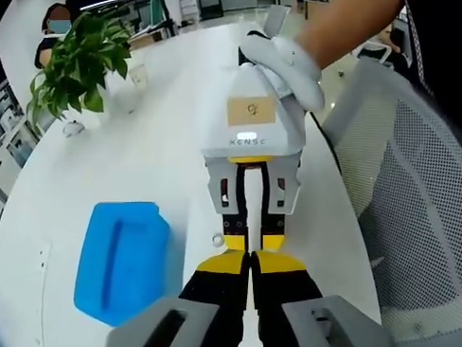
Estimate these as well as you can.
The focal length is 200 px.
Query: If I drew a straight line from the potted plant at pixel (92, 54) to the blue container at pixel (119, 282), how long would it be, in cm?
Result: 50.3 centimetres.
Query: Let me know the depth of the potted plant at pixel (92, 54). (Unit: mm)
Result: 332 millimetres.
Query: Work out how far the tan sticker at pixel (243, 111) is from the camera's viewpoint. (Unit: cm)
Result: 10.1 centimetres.
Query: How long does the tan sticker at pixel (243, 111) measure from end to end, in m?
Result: 0.024 metres.
